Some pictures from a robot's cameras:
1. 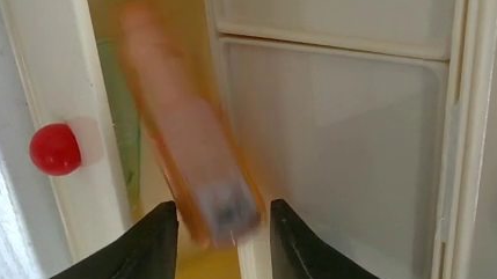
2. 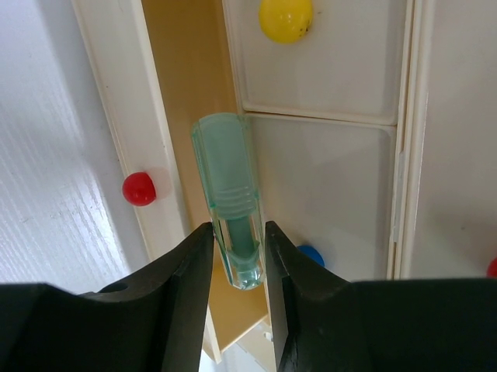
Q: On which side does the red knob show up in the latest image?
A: Left.
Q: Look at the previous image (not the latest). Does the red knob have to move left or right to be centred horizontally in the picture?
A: Right.
